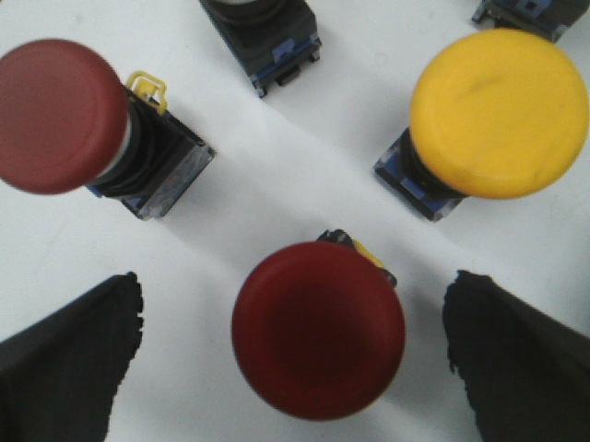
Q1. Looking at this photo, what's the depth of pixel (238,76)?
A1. 183 mm

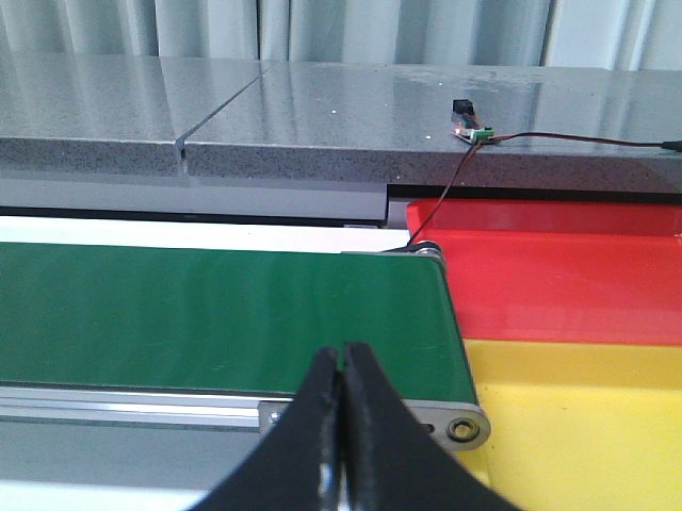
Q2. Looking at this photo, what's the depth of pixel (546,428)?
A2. 338 mm

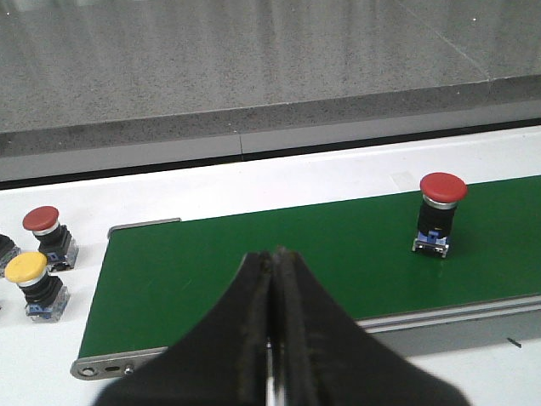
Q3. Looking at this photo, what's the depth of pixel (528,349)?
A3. 397 mm

